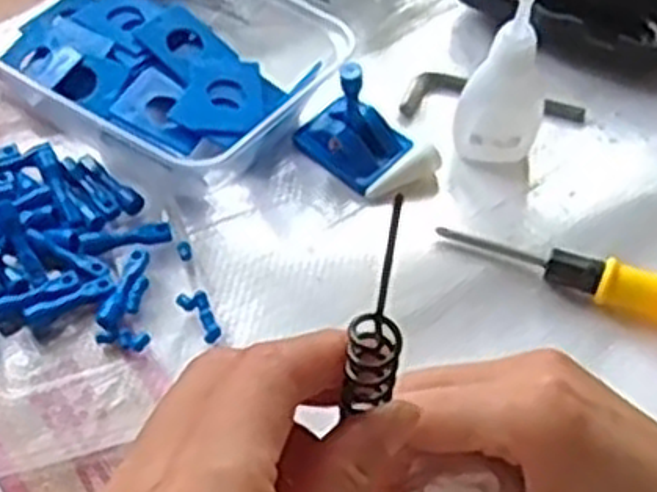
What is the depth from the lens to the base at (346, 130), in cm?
42.6
